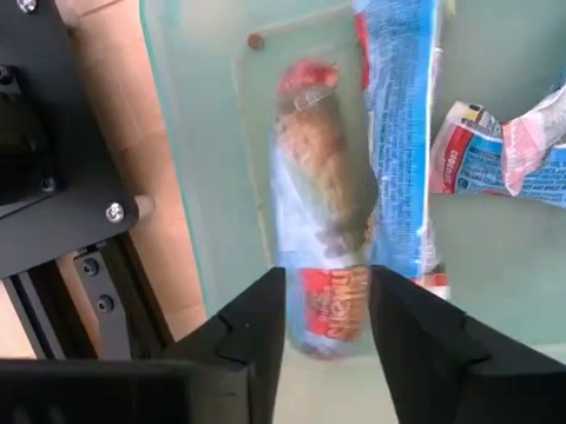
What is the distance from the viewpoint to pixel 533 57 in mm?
163

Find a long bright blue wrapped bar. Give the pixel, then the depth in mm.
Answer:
(400, 130), 147 mm

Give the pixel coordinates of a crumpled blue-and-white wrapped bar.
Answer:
(559, 140)

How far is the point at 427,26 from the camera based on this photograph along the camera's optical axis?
0.468 ft

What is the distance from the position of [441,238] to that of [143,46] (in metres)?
0.175

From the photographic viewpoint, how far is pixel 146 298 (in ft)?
0.649

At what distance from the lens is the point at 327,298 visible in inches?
6.19

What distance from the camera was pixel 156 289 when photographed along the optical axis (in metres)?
0.209

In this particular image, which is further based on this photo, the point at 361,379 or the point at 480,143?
the point at 361,379

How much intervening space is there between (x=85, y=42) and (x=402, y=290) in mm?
199

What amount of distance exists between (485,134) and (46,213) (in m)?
0.196

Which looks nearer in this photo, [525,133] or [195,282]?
[525,133]

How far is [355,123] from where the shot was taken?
7.00 inches

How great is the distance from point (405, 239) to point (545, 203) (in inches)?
2.92

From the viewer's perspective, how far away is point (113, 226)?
0.174 meters

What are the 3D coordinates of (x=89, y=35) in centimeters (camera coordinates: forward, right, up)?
(19.4, -10.0, 9.0)

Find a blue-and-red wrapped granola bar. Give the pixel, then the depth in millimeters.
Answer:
(326, 201), 152 millimeters

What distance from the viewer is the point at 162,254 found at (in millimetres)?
205

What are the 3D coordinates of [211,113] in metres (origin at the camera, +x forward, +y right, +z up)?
(0.190, -0.036, 0.049)
